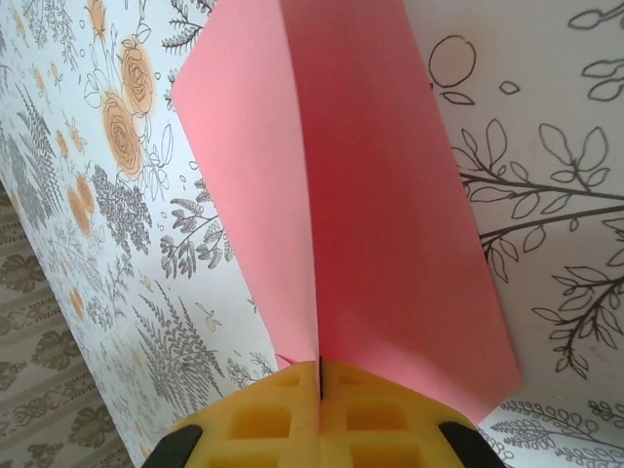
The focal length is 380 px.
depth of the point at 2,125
41.0 centimeters or so.
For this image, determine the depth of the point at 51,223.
It's about 40.2 centimeters away.
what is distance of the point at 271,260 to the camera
About 13.1 centimeters from the camera.
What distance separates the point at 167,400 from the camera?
Maybe 29.8 centimeters.
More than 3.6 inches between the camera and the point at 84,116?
Yes.
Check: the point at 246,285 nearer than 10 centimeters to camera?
No.
